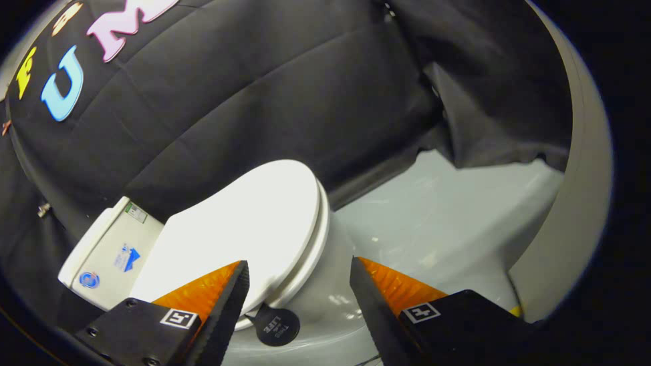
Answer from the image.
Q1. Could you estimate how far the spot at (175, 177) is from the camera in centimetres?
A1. about 64.7 cm

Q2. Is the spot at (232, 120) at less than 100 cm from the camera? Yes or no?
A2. yes

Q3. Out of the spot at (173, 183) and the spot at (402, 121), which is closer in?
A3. the spot at (173, 183)

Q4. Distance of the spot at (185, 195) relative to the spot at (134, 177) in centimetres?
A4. about 23.2 cm

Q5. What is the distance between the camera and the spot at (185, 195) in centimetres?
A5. about 69.4 cm

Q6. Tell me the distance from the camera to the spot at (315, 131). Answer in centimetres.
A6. about 71.5 cm

